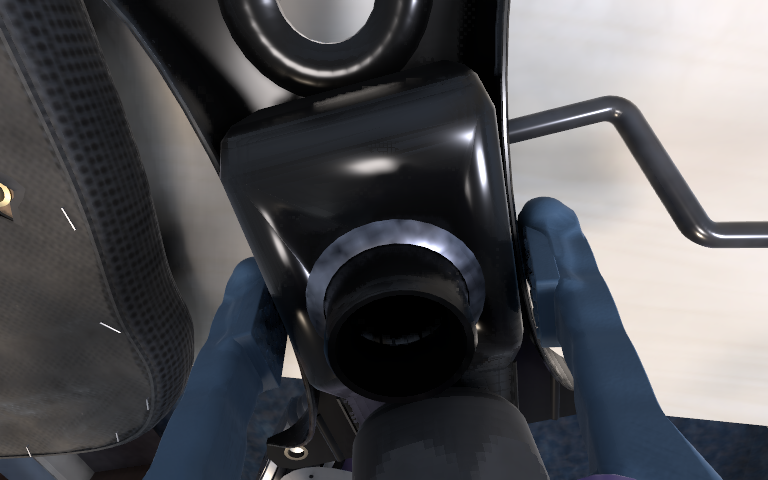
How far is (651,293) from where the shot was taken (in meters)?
0.288

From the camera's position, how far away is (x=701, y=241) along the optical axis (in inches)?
4.13

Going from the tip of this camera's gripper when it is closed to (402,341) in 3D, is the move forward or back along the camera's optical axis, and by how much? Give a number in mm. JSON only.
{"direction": "back", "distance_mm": 26}

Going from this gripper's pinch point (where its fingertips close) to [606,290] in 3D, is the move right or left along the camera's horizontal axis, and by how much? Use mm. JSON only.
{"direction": "right", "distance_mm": 44}

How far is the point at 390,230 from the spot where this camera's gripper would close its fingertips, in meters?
0.046

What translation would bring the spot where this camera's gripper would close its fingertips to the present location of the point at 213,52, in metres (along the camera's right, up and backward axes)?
(-0.057, 0.067, 0.015)

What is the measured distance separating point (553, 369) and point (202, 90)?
153 millimetres

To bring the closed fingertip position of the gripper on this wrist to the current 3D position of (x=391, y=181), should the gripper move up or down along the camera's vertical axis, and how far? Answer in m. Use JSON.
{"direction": "up", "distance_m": 0.022}

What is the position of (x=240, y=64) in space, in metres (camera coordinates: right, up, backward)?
(-0.045, 0.055, -0.122)

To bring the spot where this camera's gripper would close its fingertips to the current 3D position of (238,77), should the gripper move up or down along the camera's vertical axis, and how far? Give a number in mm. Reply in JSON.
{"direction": "up", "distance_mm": 60}

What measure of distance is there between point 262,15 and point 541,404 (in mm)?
204

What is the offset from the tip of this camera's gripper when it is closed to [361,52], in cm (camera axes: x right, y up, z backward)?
(-1.1, 6.6, 1.5)

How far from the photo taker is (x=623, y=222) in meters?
0.262

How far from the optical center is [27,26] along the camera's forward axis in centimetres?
16.4

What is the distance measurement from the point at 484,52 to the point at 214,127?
7.9cm

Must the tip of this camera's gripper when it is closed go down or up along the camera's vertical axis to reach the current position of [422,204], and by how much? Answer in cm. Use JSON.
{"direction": "up", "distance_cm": 1.7}

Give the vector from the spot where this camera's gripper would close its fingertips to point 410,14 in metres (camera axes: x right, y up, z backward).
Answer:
(0.003, 0.075, 0.020)

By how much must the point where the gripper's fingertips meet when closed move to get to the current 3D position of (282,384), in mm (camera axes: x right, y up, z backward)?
(-341, -470, -1163)

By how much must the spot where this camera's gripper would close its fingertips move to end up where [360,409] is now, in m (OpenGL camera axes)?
(-0.014, -0.056, -0.015)

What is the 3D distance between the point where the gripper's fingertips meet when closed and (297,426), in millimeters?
114
